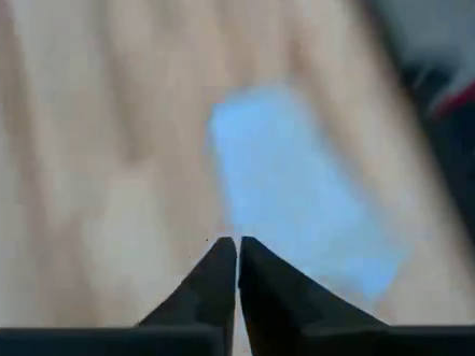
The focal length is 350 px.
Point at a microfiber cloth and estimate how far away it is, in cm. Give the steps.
Position in the image: (297, 204)
Opposite edges: (227, 100), (356, 301)
Apparent size = √((356 − 227)² + (301 − 100)²) = 239 px
Real size ≈ 24.0 cm
Distance from the camera = focal length × real size ÷ apparent size = 350 × 24.0 ÷ 239 = 35.1 cm
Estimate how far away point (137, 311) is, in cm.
28.9
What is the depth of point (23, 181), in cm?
28.9
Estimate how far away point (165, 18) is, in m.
0.369
